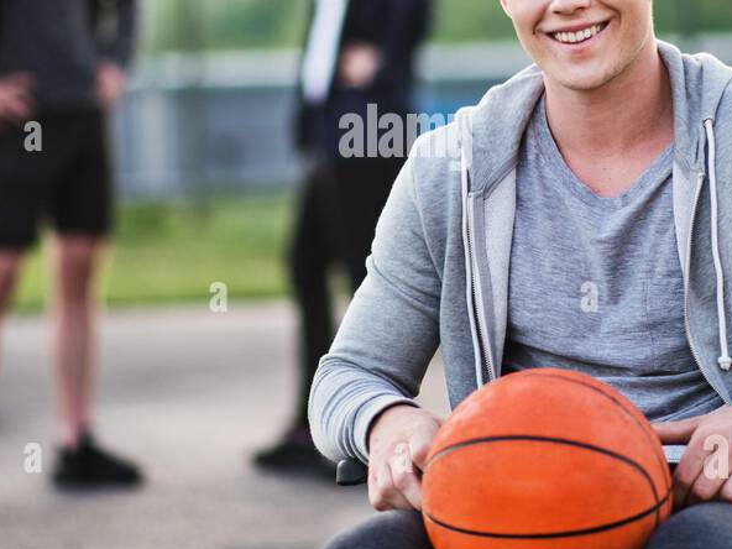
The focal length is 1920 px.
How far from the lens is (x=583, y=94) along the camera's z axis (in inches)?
128

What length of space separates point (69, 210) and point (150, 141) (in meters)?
24.4

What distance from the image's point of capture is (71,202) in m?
7.44

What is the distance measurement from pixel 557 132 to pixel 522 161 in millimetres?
82

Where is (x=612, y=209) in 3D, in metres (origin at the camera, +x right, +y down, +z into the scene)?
(0.41, -0.11, 3.22)

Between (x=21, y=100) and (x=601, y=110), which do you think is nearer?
(x=601, y=110)

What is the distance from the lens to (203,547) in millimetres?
6592

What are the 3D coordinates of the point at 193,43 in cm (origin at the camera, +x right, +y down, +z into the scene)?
(-195, -261, 2174)

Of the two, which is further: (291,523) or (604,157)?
(291,523)

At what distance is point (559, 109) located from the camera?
3305mm

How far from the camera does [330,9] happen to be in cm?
749

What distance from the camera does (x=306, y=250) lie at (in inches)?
306

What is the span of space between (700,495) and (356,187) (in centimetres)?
452

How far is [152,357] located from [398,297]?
808cm

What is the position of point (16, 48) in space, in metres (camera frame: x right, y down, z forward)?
(-1.34, -0.87, 7.39)

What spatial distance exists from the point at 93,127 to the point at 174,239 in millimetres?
12144

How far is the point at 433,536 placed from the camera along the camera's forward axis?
294 cm

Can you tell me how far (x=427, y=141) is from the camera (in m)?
3.40

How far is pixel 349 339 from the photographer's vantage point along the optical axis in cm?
335

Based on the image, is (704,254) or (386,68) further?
(386,68)

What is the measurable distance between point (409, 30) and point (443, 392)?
2838 millimetres
